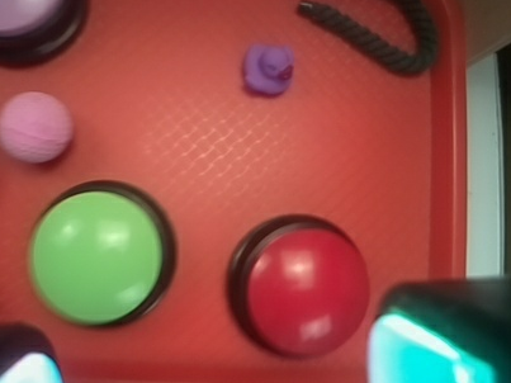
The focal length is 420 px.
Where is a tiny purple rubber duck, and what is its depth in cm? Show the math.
Location: (266, 65)
Edges: (243, 68), (291, 71)
Span in pixels = √((291 - 243)² + (71 - 68)²) = 48 px
True span ≈ 3.0 cm
Depth = focal length × true span / span in pixels = 420 × 3.0 / 48 = 26.2 cm
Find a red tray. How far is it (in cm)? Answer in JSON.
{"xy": [360, 149], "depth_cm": 27.9}
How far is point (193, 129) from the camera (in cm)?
26.9
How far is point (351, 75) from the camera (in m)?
0.284
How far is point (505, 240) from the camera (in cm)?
29.1
